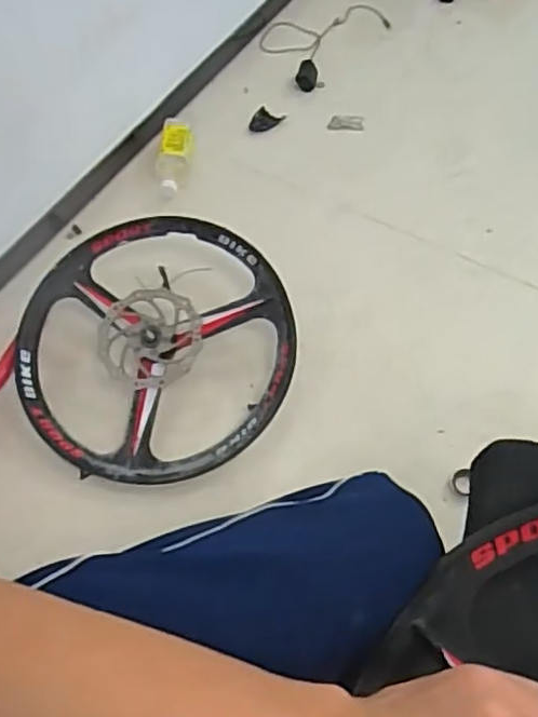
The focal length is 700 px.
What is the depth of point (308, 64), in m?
1.538
